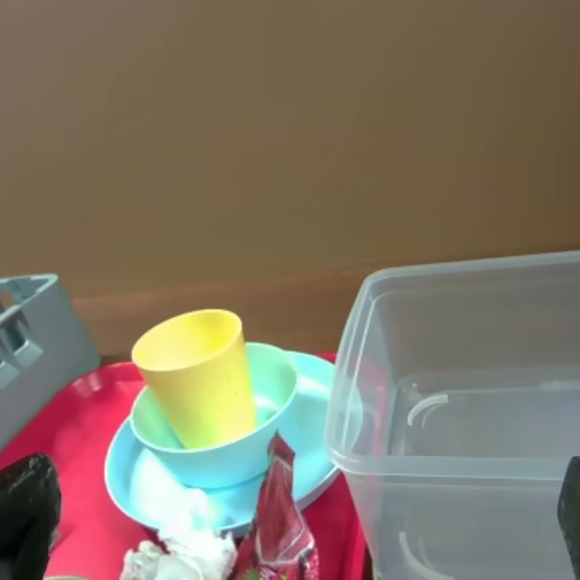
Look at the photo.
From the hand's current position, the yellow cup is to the left.
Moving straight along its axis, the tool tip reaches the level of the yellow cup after 20.0 centimeters.
